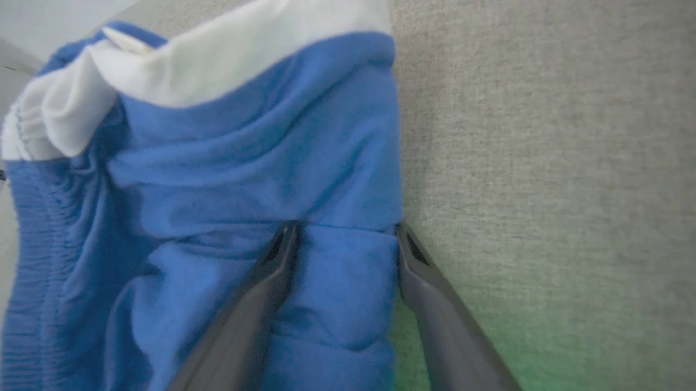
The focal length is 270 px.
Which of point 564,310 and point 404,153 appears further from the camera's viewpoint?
point 404,153

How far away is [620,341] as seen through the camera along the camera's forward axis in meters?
0.07

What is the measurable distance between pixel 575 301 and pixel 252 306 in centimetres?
9.1

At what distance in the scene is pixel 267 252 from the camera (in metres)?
0.09

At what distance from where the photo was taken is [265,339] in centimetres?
7.7

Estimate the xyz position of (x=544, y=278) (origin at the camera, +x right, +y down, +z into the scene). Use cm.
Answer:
(6.0, 2.5, 7.9)

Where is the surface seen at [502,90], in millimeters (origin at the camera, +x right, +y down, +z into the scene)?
(58, -39, 98)

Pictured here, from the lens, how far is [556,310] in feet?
0.25

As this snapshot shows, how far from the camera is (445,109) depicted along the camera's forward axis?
0.10 metres

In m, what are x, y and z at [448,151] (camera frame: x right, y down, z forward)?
(0.038, -0.016, 0.099)

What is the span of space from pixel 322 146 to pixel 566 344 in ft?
0.31

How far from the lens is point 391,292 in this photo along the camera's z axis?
0.282 feet

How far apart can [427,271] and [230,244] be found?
0.07 metres

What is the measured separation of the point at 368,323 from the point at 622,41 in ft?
0.43

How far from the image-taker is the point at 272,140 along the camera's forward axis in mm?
87

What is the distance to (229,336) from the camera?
6.3 cm

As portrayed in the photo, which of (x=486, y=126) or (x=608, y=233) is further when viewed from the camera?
(x=486, y=126)

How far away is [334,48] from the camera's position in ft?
0.27

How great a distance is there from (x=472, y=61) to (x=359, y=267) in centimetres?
9.1

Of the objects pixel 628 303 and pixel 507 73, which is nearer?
pixel 628 303

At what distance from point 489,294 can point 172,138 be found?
114mm
